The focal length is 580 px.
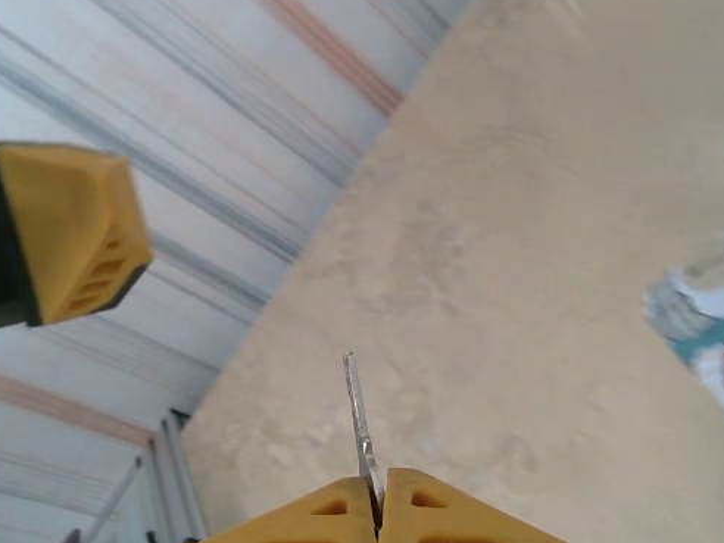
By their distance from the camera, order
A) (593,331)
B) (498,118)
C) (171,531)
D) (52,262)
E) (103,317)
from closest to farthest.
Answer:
(52,262), (593,331), (498,118), (171,531), (103,317)

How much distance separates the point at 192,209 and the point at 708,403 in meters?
0.55

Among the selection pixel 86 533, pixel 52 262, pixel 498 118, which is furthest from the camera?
pixel 86 533

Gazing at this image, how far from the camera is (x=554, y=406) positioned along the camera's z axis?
12.98 inches

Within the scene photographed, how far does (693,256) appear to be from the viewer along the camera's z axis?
9.07 inches

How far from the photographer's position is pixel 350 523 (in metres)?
0.07

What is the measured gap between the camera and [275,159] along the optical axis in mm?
690

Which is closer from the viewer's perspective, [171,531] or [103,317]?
[171,531]

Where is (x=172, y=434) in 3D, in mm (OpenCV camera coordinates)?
(-229, 198, 696)

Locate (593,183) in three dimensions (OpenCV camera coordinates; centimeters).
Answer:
(15.9, -6.0, 39.0)

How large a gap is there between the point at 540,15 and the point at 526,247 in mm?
264

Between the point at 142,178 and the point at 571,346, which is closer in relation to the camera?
the point at 571,346

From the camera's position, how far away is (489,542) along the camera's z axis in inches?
2.74

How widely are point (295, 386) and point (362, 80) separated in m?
0.38

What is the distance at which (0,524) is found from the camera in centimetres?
68.3

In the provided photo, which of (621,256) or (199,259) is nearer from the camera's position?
(621,256)

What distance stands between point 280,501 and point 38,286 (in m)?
0.35

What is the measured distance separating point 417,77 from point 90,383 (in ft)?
1.79

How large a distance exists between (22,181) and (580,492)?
0.935ft

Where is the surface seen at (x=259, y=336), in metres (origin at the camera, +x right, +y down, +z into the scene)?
(-0.116, 0.074, 0.655)

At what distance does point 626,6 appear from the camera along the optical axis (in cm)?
45.5

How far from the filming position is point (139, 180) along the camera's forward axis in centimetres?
63.1

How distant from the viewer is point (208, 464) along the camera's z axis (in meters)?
0.60
